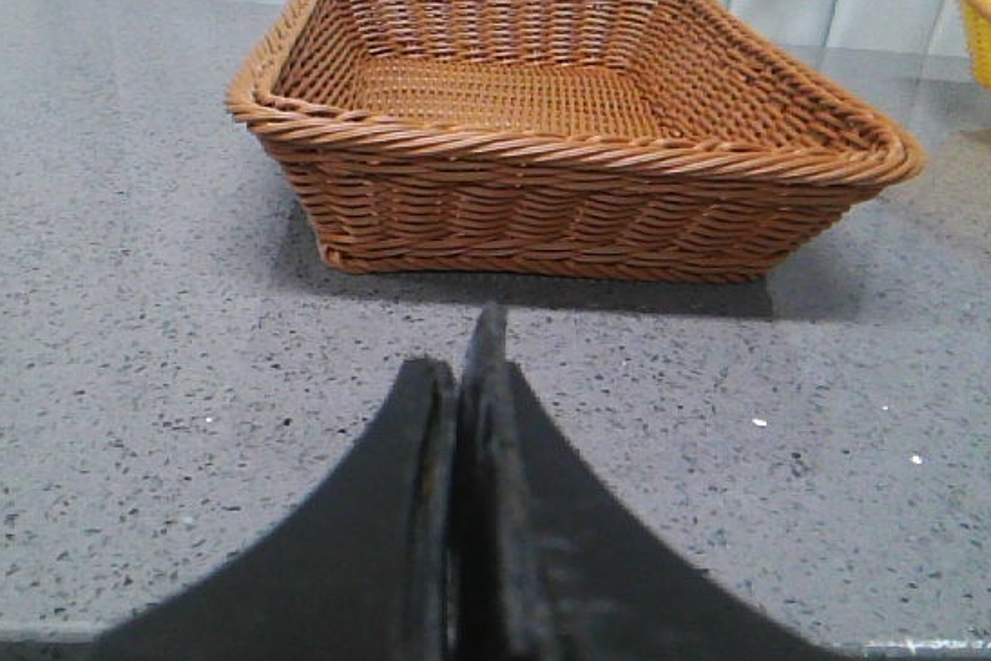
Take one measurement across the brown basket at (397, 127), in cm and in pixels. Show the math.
Real span ≈ 23.3 cm
Edge pixels: (232, 112), (905, 132)
Apparent span = sqrt((905 - 232)^2 + (132 - 112)^2) = 673 px
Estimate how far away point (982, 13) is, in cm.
55.5
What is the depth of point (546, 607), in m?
0.064
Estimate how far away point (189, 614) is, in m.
0.061
